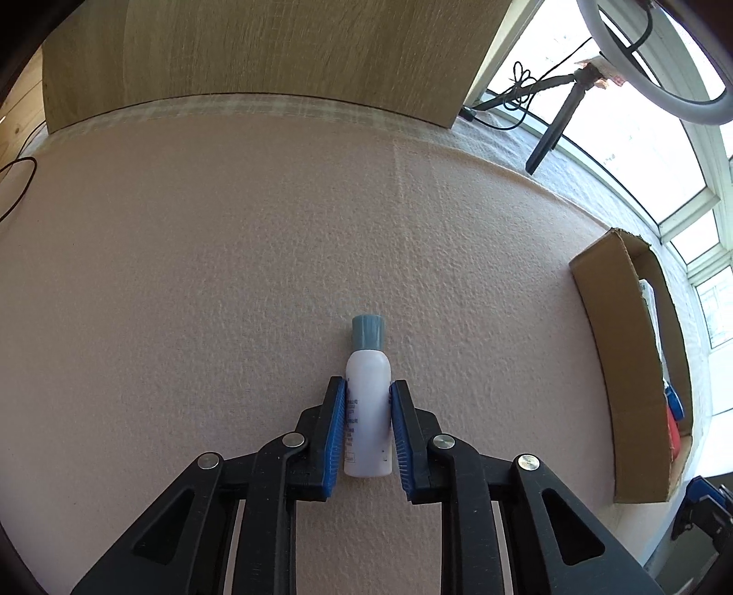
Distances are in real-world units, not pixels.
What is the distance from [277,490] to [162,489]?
0.088m

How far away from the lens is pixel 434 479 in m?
0.067

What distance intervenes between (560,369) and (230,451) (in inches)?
8.57

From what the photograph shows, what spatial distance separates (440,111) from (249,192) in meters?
0.222

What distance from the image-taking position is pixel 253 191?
0.516ft

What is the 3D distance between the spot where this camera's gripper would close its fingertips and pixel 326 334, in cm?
3.2

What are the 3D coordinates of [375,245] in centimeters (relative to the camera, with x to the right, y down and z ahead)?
(0.4, -4.0, 16.5)

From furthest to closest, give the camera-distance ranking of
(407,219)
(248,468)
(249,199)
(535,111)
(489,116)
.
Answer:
(535,111) → (489,116) → (407,219) → (249,199) → (248,468)

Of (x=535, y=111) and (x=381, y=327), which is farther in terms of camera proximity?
(x=535, y=111)

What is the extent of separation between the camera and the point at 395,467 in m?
0.121

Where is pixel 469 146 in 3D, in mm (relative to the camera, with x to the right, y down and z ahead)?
(111, -182, 257)

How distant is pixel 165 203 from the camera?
13.7 cm

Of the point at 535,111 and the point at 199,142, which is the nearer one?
the point at 199,142

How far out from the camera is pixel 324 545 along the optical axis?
0.097 m

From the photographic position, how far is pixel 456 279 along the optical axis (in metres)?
0.172

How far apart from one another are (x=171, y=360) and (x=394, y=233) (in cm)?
14.7

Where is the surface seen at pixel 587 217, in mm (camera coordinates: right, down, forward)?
(307, -133, 292)

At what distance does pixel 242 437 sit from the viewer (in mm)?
108

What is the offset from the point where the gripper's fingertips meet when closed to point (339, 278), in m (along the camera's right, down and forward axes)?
(-0.015, -0.053, 0.020)

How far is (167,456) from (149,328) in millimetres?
64

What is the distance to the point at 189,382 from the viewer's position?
110 mm

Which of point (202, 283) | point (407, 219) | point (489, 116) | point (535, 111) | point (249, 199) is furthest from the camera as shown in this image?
point (535, 111)

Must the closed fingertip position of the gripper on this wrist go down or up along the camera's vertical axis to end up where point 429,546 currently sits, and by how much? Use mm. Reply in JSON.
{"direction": "down", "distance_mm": 88}

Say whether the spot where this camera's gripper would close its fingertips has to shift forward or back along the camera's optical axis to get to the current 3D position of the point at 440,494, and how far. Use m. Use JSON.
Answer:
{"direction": "back", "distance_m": 0.066}

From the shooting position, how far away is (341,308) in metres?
0.144

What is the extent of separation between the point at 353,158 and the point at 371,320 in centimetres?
13.5

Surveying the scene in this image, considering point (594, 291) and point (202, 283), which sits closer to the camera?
point (202, 283)
